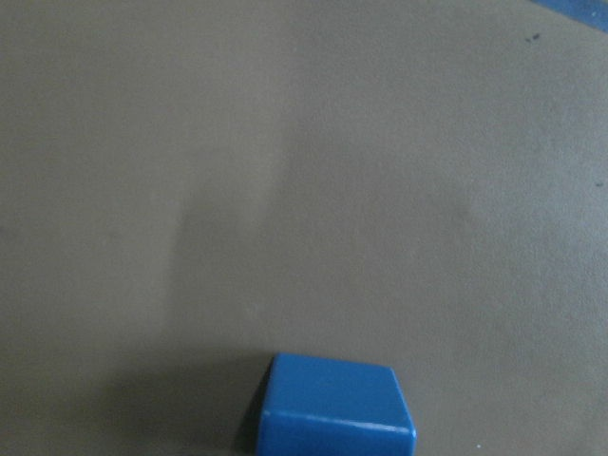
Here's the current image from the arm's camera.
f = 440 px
Q: Tell me how far into the scene the spot at (178, 249) sits, measured from the camera. Answer in a sentence.
A: It's roughly 18.8 cm from the lens.
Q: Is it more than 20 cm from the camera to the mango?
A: I can't see the mango here.
Q: Point to the block.
A: (332, 403)
